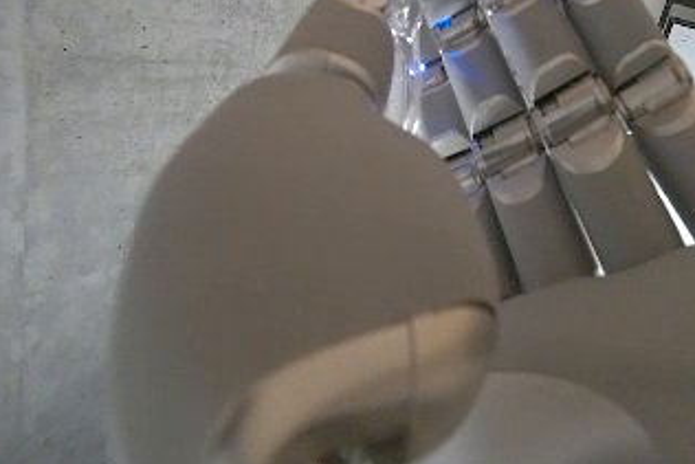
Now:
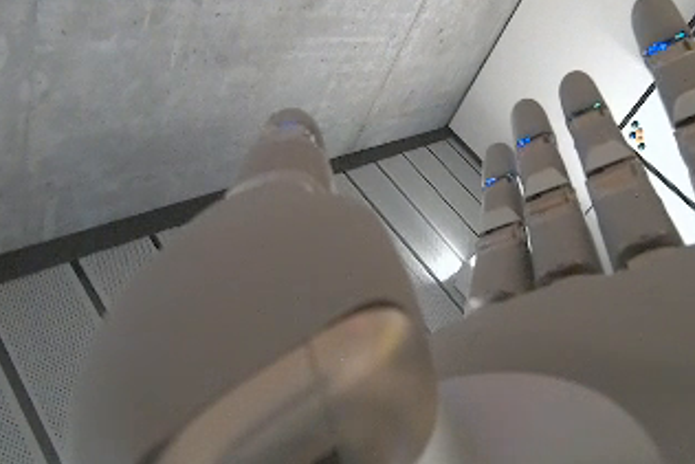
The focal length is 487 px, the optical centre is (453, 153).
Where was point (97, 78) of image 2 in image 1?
[88, 312]
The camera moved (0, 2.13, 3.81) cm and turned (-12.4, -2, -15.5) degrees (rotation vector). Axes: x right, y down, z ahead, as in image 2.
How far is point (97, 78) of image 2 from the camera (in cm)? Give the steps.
In image 1: (88, 312)
Lens distortion: small, but non-square pixels can throw off triangulation
Estimated depth: about 111.5 cm
